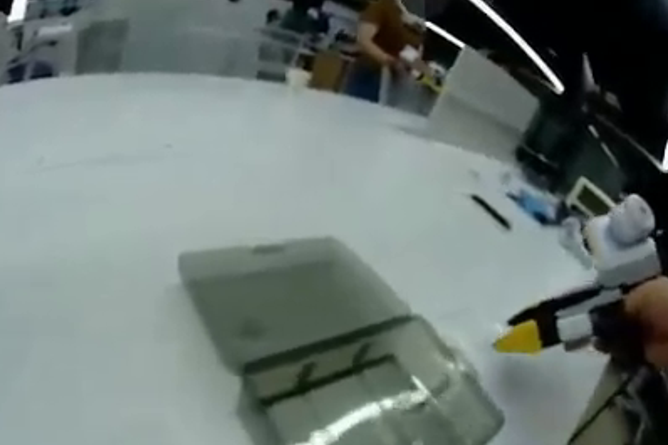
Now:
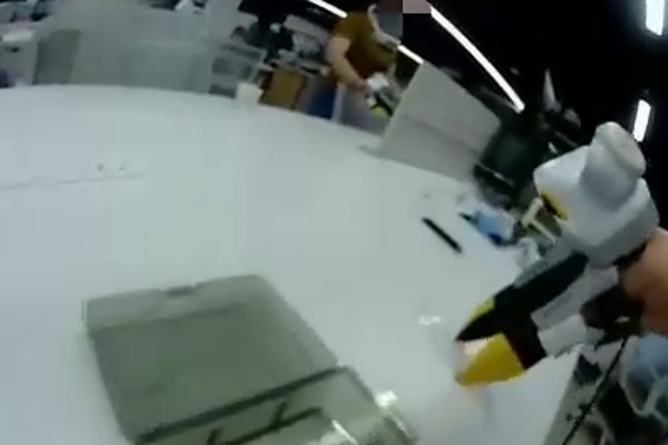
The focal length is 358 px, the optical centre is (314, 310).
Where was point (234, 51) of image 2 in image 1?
[274, 36]
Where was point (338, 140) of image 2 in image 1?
[387, 123]
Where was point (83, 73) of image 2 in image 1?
[128, 61]
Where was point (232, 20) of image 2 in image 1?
[266, 6]
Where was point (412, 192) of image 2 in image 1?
[460, 172]
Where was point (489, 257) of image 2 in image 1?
[535, 236]
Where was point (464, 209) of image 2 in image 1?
[509, 189]
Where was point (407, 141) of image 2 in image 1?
[452, 123]
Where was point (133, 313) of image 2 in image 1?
[226, 266]
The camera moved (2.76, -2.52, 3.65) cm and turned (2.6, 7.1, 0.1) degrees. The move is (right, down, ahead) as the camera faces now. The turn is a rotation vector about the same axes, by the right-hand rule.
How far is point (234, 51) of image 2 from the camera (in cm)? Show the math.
Match in image 1: (274, 36)
Lens distortion: too large to triangulate
Depth by eye ~ 220.5 cm
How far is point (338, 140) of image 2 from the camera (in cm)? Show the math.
Match in image 1: (387, 123)
Lens distortion: too large to triangulate
Depth by eye ~ 105.7 cm
